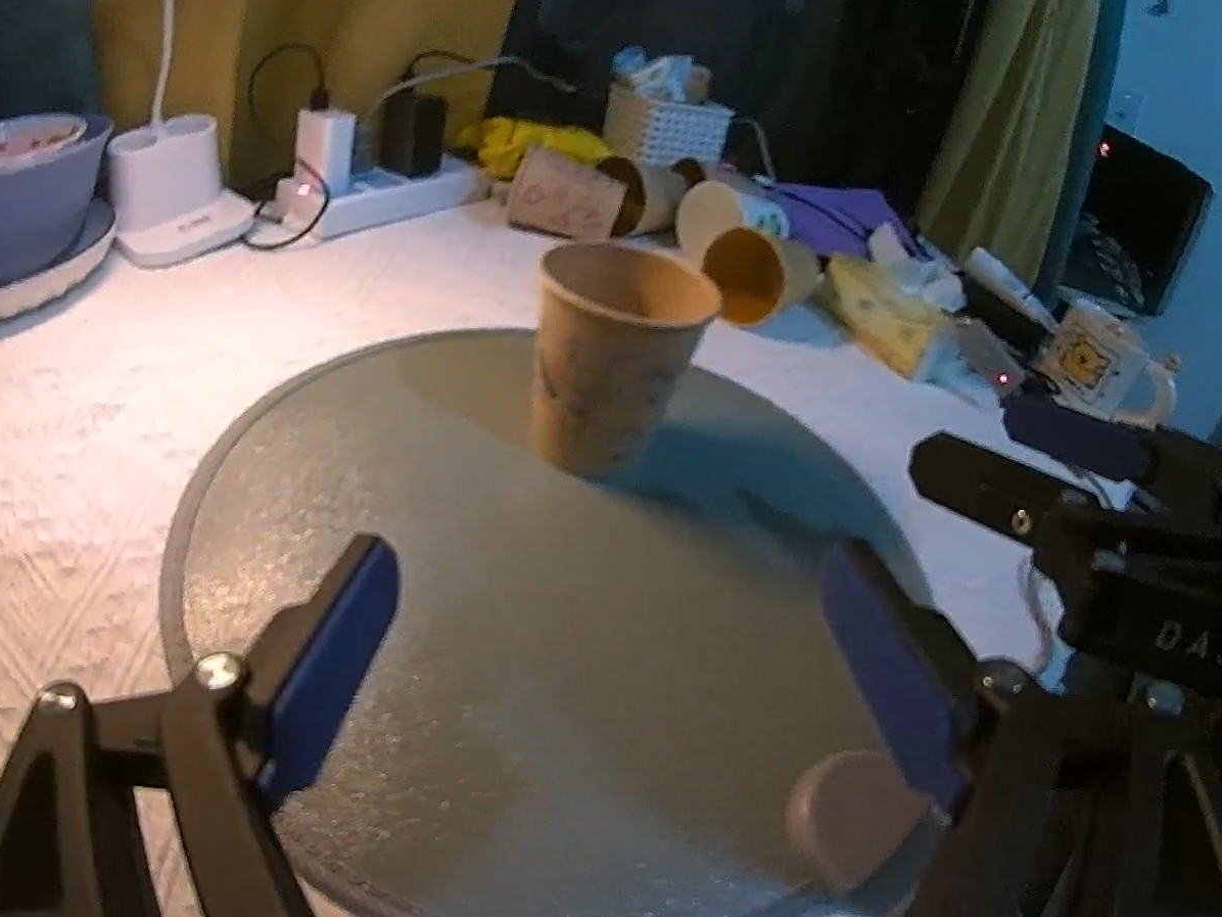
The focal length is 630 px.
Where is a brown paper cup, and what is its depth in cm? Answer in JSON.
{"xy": [628, 382], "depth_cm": 23.7}
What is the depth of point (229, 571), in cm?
18.2
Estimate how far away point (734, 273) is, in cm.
45.0
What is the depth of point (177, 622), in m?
0.158
